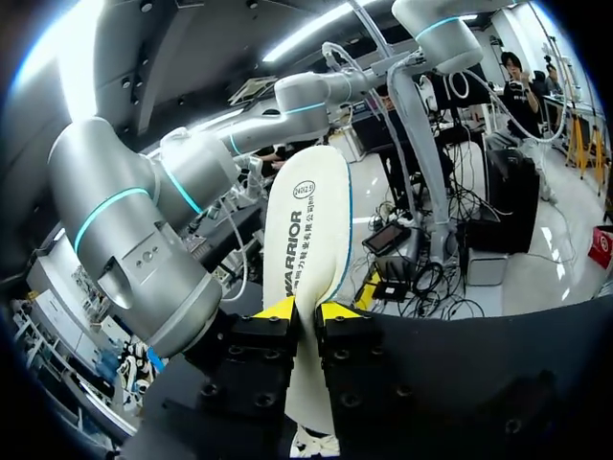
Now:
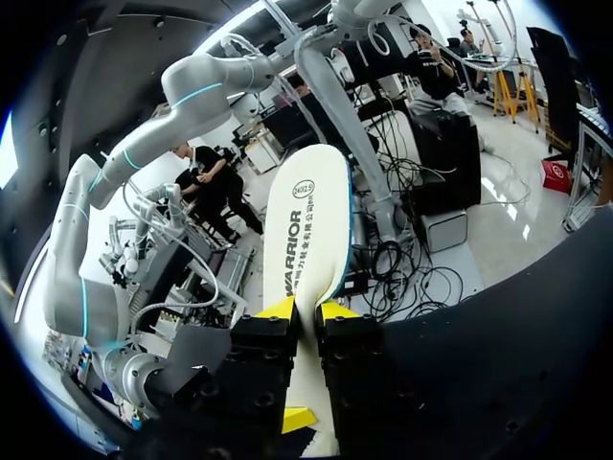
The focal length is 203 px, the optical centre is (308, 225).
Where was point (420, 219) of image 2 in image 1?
[467, 251]
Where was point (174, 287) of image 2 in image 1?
[234, 250]
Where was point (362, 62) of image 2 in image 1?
[445, 95]
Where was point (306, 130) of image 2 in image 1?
[388, 142]
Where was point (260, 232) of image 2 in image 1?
hidden
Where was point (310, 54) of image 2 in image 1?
[401, 78]
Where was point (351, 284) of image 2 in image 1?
[392, 290]
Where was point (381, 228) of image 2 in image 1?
[433, 249]
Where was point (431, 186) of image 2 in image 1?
[486, 223]
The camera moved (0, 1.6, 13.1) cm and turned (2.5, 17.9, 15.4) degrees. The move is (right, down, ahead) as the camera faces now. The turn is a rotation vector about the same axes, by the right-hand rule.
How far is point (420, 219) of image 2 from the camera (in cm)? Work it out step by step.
Match in image 1: (467, 251)
Lens distortion: too large to triangulate
Depth by eye ≈ 90.1 cm
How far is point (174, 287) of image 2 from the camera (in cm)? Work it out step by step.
Match in image 1: (234, 250)
Lens distortion: too large to triangulate
Depth by eye ≈ 171.6 cm
